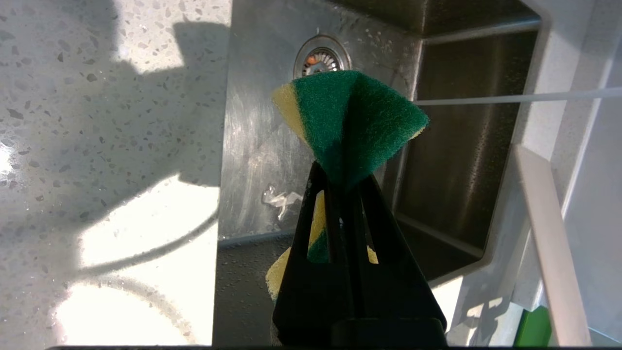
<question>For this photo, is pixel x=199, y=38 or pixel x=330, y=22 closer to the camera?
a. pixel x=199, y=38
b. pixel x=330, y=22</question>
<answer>a. pixel x=199, y=38</answer>
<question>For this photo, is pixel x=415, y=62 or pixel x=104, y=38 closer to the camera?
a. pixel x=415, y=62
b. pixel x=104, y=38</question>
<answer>b. pixel x=104, y=38</answer>
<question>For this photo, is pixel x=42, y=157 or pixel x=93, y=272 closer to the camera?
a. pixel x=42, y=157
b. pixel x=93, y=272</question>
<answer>a. pixel x=42, y=157</answer>
